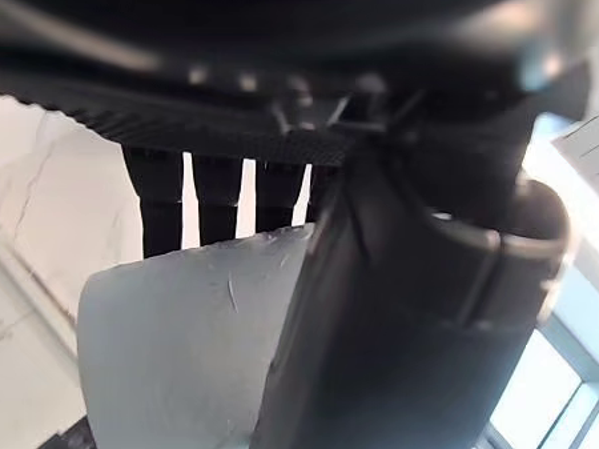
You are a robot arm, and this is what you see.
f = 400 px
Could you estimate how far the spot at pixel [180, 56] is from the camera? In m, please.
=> 0.048
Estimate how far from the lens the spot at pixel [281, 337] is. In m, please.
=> 0.069
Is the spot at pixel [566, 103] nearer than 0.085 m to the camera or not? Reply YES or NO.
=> YES
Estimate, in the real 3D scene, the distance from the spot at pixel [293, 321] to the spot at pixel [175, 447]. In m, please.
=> 0.047
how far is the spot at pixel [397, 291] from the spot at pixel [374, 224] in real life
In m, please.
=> 0.009
